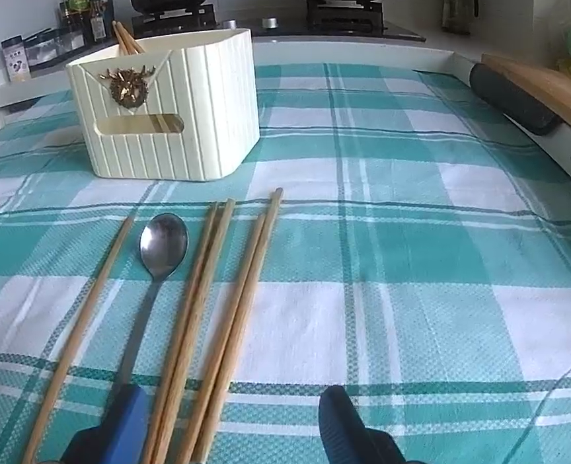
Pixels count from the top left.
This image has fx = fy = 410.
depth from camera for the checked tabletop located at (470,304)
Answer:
23.2 centimeters.
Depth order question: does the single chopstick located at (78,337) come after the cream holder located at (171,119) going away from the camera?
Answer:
No.
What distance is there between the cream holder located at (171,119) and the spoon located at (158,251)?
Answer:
13.6 centimeters.
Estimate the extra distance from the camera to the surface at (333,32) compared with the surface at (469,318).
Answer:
57.7 centimeters.
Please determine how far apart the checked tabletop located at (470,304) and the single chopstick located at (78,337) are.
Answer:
23.9 centimeters.
